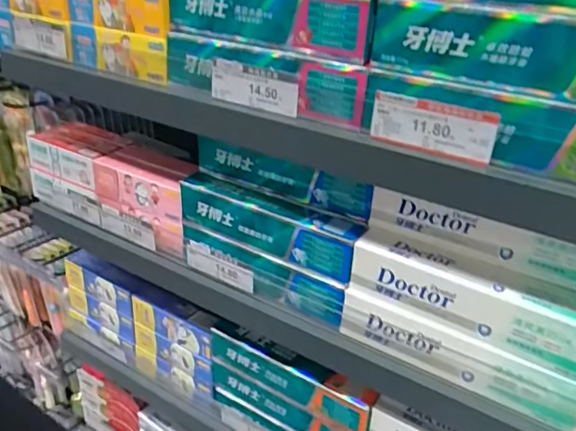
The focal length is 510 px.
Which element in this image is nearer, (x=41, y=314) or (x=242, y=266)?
(x=242, y=266)

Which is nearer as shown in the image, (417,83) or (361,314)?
(417,83)

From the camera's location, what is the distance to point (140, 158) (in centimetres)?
68.9

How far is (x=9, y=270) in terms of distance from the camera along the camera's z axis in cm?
101.2

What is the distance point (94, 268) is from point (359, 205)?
0.48 m

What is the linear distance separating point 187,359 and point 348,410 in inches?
10.18

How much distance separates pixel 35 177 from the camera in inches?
29.87

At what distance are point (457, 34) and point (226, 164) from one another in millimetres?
311

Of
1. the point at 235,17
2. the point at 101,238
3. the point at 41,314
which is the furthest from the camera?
the point at 41,314

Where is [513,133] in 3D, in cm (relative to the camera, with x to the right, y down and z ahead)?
(17.3, -6.3, 39.3)

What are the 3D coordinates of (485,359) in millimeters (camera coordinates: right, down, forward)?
(183, 133, 474)

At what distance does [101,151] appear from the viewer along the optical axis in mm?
711

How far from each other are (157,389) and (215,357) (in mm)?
162

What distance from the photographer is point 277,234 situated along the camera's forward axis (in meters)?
0.55

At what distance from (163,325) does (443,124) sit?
49.8 cm

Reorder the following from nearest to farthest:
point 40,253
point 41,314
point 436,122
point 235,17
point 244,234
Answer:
point 436,122 < point 235,17 < point 244,234 < point 40,253 < point 41,314

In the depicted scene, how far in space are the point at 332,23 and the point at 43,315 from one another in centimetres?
91.0

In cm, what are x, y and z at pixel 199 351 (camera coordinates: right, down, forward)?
(-12.2, 18.9, 71.2)

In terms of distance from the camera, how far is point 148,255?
26.16 inches

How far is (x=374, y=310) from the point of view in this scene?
0.52 m

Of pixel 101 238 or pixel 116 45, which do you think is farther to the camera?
pixel 101 238

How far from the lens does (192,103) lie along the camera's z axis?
1.727 feet

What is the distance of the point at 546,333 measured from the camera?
433 millimetres
